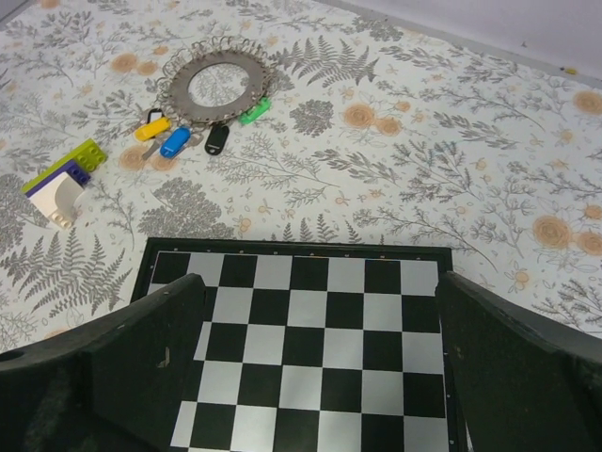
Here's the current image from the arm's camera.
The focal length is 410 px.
Question: how far forward must the claw go to be level with the chessboard at (320, 374)
Answer: 0.052 meters.

Question: What is the separation between the fingertips and the block at (59, 192)?
Answer: 0.435 meters.

